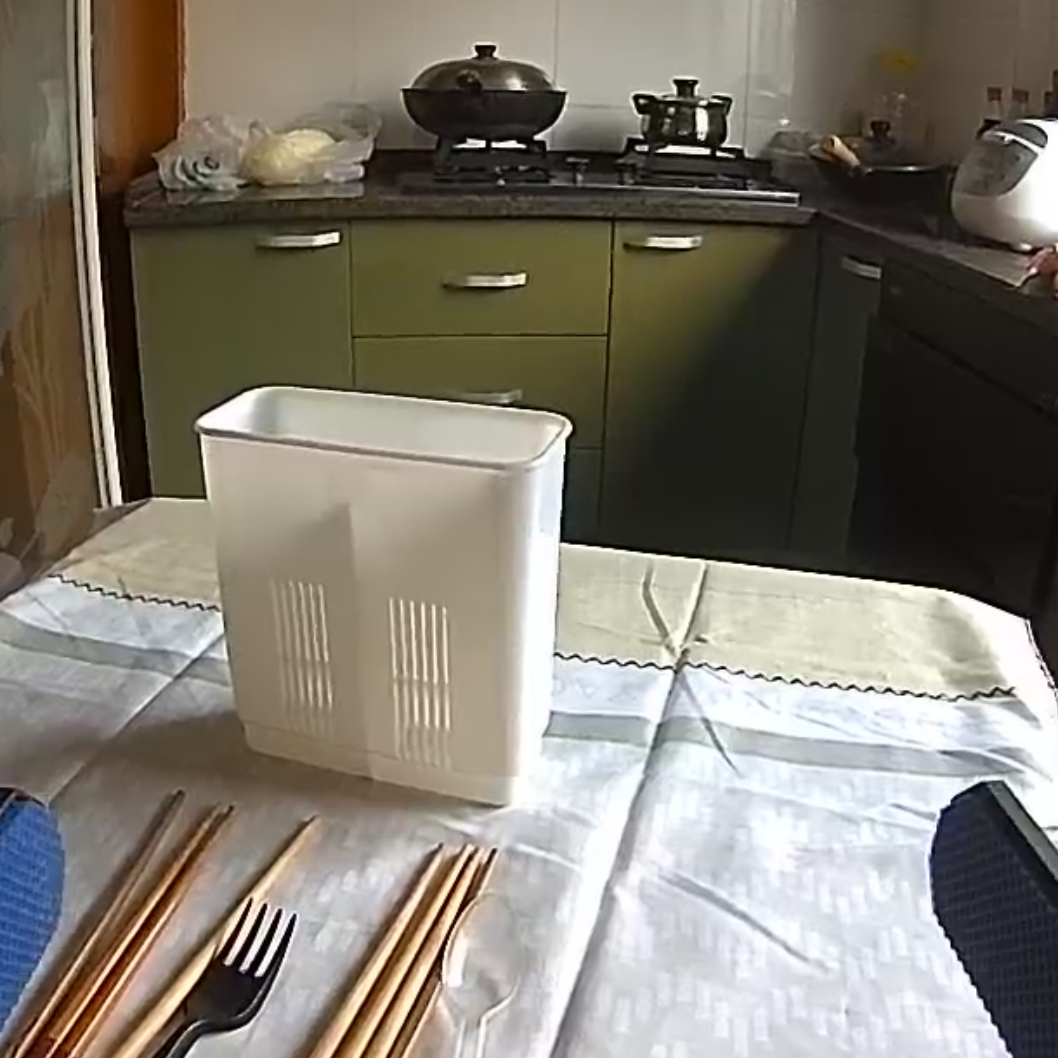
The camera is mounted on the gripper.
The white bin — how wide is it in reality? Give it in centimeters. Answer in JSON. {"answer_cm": 14.1}
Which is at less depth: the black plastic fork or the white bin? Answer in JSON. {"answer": "black plastic fork"}
